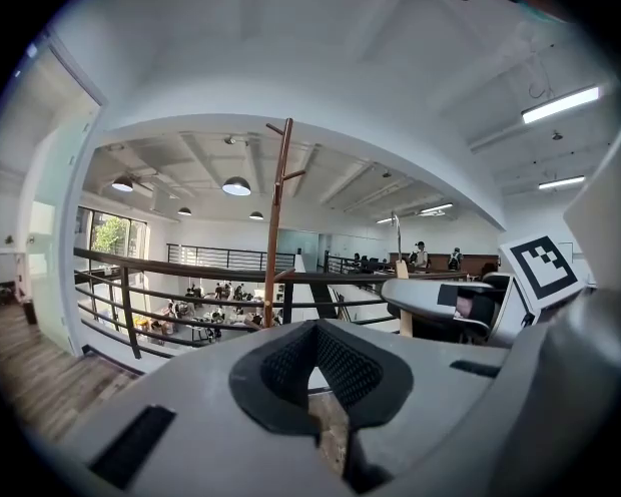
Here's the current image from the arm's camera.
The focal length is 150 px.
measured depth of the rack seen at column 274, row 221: 0.559 meters
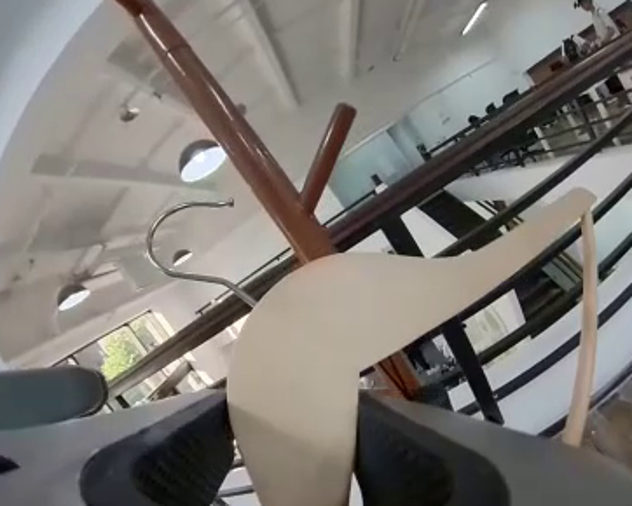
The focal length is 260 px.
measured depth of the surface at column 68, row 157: 2.405 meters
